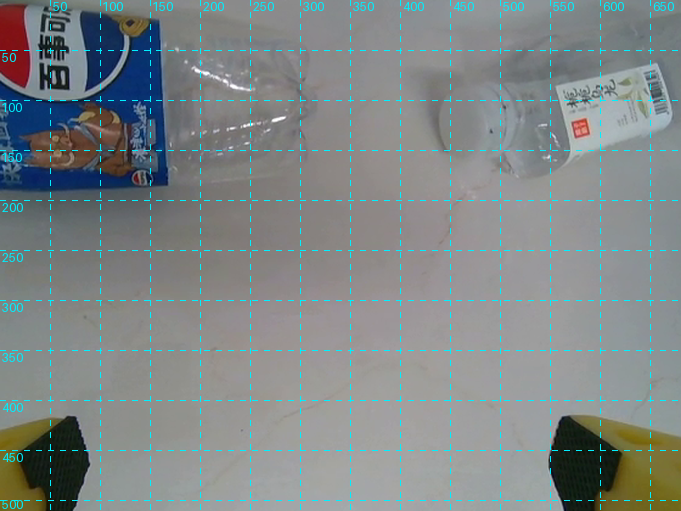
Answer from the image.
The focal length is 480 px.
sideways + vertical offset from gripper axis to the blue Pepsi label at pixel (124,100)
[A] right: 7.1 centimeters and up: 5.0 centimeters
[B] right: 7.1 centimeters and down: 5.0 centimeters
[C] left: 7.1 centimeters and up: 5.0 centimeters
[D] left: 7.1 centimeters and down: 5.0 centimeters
C
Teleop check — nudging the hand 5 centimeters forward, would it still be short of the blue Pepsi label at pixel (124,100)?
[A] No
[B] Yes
B
